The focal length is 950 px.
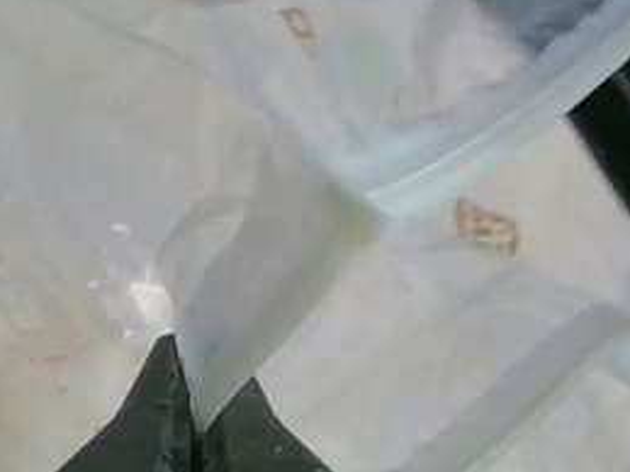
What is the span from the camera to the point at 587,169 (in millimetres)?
643

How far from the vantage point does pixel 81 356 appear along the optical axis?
385 millimetres

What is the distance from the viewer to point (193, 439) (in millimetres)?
105

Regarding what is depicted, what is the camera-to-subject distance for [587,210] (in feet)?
2.06

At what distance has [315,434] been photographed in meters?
0.45

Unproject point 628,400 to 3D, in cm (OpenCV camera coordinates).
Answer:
(18.4, 9.8, 58.9)

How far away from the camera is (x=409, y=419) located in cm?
48.2

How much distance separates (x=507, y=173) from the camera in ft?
1.94

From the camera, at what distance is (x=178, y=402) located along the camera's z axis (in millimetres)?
115

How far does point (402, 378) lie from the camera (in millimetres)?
489
